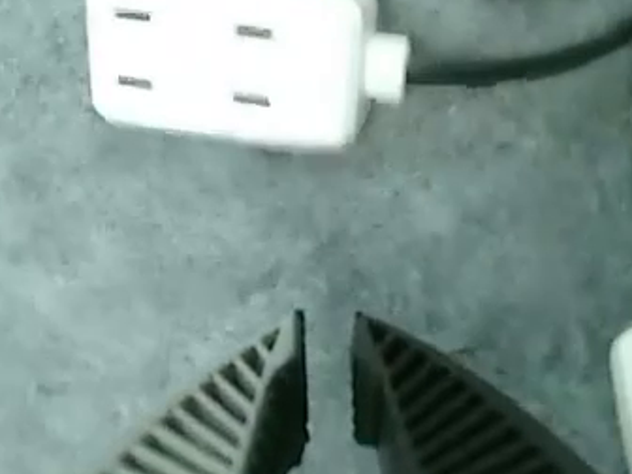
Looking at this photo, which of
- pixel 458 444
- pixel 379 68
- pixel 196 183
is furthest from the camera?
pixel 196 183

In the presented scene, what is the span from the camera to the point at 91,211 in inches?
6.78

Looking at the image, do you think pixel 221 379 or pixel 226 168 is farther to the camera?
pixel 226 168

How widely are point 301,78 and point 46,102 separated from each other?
2.41 inches

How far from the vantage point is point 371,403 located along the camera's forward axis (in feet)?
0.348

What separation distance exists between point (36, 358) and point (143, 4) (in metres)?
0.069

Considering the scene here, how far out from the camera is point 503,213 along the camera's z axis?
15.8 centimetres

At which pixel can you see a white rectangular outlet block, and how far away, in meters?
(228, 49), 0.149 meters

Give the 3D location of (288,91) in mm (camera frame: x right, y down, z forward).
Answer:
(-5, -26, 149)

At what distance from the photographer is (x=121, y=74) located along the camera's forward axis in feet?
0.510

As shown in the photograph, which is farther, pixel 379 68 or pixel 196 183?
pixel 196 183

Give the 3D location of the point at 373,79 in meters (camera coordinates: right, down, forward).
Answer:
(0.010, -0.028, 0.151)

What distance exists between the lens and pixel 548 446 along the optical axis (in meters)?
0.087

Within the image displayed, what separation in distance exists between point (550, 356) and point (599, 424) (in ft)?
0.046

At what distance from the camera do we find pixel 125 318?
0.546 ft

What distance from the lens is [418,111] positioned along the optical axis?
0.542ft

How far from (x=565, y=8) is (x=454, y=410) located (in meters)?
0.101

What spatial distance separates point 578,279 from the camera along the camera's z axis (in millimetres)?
153
